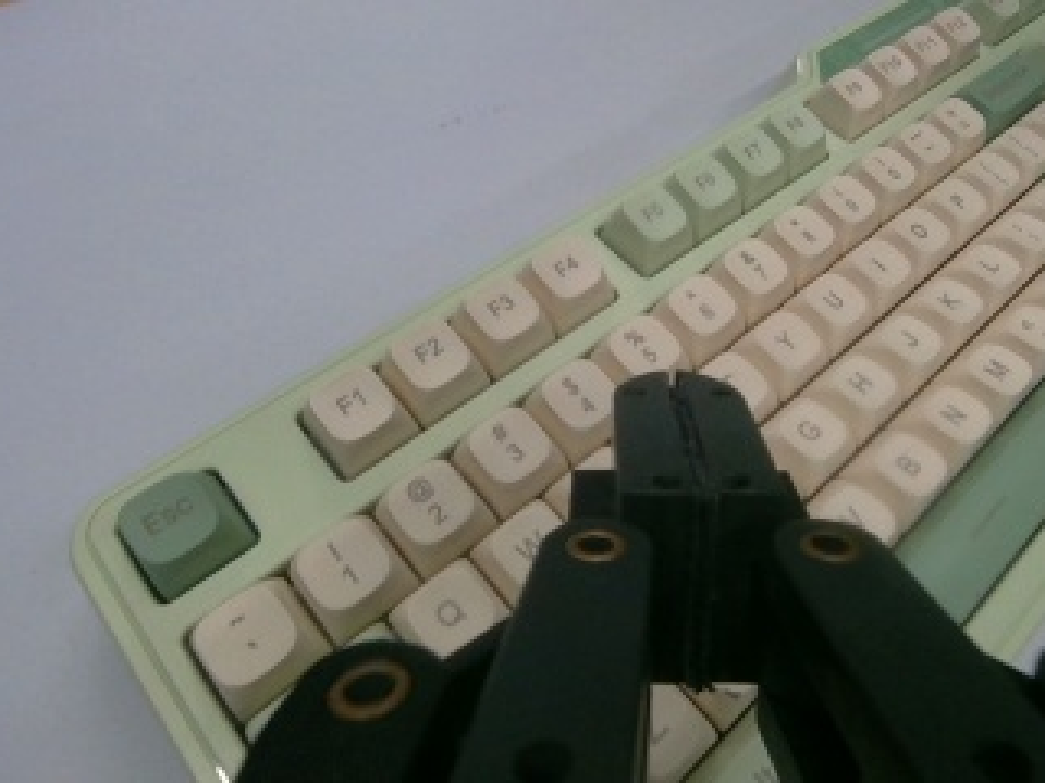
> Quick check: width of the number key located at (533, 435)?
0.017 meters or so.
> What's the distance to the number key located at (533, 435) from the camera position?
Roughly 0.145 meters.
